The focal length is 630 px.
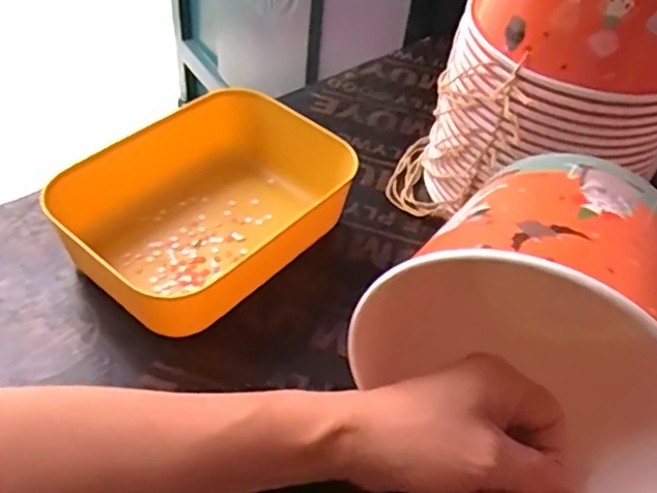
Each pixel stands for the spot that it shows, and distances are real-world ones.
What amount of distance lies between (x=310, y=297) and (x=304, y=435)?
147mm

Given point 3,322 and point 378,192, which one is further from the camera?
point 378,192

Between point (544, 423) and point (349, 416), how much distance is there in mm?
102

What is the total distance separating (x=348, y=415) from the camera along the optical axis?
0.982 feet

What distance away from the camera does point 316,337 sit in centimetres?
41.3

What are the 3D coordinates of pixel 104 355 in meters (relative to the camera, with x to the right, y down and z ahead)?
(-0.139, 0.068, 0.394)

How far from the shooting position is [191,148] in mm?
487

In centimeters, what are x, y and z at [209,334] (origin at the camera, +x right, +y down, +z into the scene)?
(-7.6, 5.6, 40.5)

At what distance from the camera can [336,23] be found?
874 millimetres

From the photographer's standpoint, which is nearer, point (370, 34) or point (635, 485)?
point (635, 485)

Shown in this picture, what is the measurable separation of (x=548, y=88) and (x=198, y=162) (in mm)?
260

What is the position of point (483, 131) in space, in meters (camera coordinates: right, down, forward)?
(0.105, -0.078, 0.430)

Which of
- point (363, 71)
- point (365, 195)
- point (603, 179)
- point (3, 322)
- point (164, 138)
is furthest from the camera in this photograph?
point (363, 71)

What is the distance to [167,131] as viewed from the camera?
46.8cm

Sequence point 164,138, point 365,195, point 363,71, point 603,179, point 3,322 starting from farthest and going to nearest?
point 363,71 > point 365,195 > point 164,138 > point 3,322 > point 603,179

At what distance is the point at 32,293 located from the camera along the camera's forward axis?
0.417m

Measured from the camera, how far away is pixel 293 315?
421mm

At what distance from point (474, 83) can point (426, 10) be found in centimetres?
31.5

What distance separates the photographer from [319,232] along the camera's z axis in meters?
0.459

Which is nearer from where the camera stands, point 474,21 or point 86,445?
point 86,445

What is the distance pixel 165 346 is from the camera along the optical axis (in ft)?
1.299

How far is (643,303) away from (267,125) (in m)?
0.319

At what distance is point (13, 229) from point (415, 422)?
321mm
